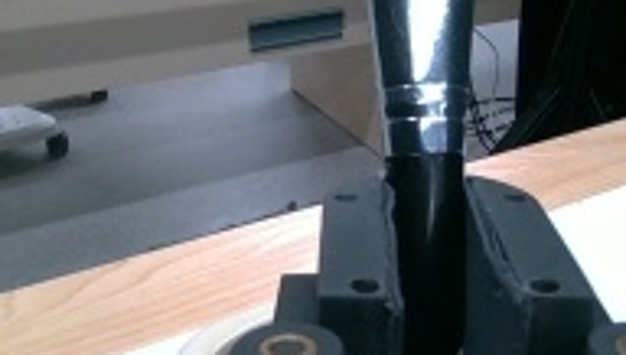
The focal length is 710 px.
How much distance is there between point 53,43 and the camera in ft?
4.184

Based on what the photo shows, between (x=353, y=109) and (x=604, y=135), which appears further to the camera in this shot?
(x=353, y=109)

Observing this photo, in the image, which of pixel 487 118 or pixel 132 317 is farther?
pixel 487 118

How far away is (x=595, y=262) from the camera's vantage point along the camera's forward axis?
34.0 cm

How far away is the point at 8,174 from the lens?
1749 millimetres

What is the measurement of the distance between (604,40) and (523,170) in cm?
104.3

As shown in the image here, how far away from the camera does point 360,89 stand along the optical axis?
1.843 m

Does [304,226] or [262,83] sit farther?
[262,83]

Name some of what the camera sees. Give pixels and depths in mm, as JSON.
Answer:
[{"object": "brush", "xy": [422, 53], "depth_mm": 88}]

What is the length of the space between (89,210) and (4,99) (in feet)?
1.267

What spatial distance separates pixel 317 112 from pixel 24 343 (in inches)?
69.08

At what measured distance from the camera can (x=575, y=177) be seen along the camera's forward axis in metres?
0.452

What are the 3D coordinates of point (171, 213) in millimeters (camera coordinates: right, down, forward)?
(-312, 81, 1589)

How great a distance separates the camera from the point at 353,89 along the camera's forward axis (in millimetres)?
1866

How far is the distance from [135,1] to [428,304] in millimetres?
1292

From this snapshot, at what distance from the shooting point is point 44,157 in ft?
5.989

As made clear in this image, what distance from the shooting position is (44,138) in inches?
68.28

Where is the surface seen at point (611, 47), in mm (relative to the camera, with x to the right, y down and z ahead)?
(600, -262, 1395)
